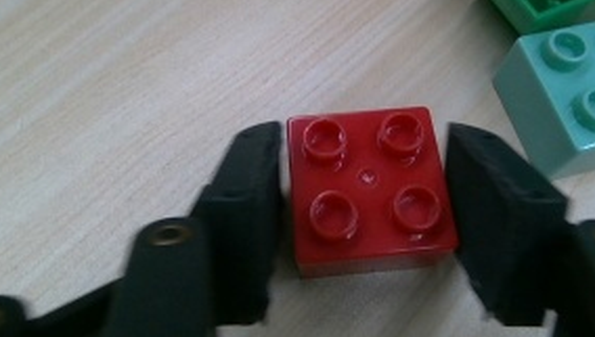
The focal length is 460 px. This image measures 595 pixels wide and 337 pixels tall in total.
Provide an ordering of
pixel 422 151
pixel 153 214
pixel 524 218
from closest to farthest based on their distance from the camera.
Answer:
pixel 524 218, pixel 422 151, pixel 153 214

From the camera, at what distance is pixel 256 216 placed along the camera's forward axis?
7.3 centimetres

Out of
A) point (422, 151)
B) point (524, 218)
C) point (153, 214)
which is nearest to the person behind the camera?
point (524, 218)

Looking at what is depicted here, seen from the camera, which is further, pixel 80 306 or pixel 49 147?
pixel 49 147

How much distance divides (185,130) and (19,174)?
0.04 meters

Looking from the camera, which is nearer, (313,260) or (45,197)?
(313,260)

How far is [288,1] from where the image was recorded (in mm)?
137

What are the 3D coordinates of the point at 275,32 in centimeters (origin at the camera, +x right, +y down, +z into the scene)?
(-0.6, -4.0, 13.3)

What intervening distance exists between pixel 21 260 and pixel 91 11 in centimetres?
7.5

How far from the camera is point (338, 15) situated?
13.4 centimetres

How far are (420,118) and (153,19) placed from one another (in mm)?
90

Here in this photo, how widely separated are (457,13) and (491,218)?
0.270 feet

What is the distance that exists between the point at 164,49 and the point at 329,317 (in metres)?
0.09

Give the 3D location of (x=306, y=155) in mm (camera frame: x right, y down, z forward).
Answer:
(2, -2, 88)

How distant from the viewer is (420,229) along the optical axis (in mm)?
80

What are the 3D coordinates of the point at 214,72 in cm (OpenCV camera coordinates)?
(-2.3, -2.7, 12.8)

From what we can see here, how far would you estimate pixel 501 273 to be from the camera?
0.232 ft

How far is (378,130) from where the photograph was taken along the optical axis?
0.09 meters

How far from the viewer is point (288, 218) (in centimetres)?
9.8

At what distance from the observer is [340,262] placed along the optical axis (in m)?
0.08

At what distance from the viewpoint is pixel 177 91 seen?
12.7 cm

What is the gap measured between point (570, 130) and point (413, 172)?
0.131ft
